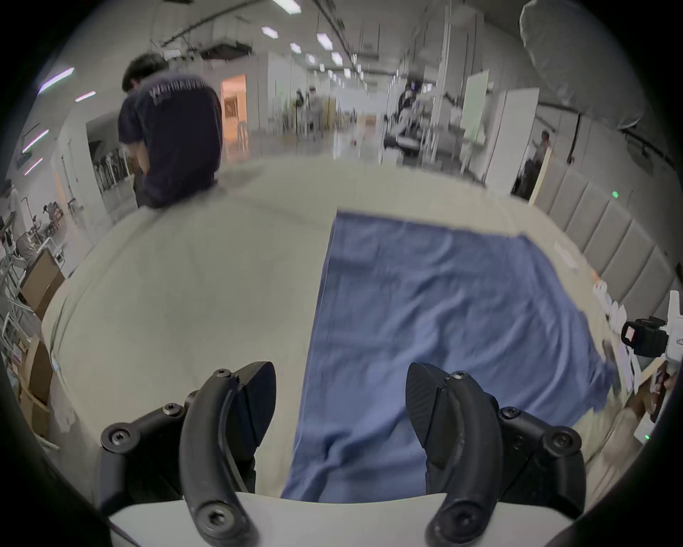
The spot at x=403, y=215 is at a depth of 47.2 cm.
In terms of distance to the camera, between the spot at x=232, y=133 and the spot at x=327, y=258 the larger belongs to the spot at x=232, y=133.
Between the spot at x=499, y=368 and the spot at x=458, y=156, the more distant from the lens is the spot at x=458, y=156.
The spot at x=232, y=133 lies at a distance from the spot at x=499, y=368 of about 802.2 cm.
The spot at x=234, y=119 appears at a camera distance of 484.8 cm.
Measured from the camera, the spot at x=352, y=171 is 72.1 cm away.
